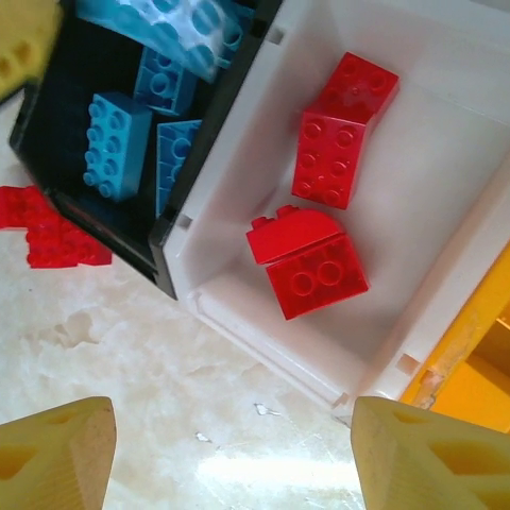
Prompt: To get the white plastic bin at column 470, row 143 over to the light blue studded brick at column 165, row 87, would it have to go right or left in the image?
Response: left

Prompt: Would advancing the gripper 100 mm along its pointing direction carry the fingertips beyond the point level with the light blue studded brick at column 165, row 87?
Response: nope

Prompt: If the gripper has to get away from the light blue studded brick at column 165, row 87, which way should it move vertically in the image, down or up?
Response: down

